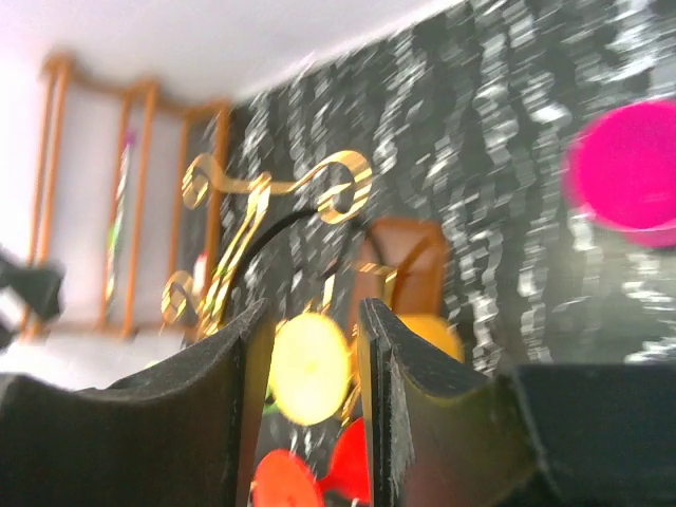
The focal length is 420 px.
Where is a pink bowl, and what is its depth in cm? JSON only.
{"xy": [620, 180], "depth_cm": 28.0}
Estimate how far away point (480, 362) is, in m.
0.49
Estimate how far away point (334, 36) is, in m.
0.64
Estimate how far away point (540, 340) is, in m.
0.45
